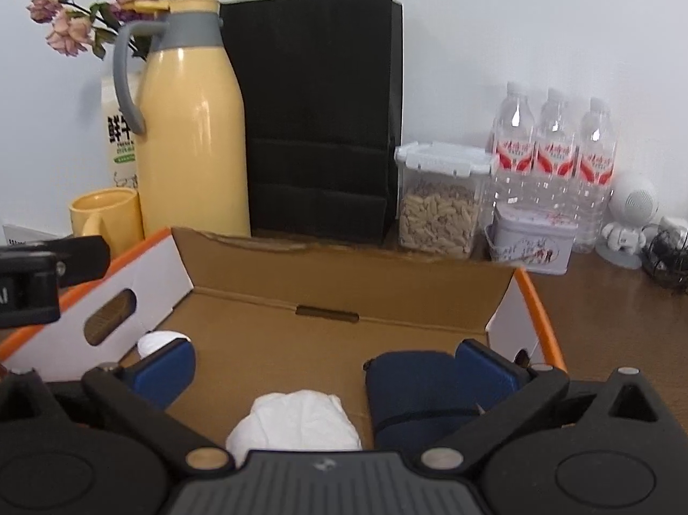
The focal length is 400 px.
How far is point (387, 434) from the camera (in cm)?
21.0
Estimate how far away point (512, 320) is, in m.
0.28
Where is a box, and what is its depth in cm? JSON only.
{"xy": [444, 178], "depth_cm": 45.2}
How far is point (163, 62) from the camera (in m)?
0.38
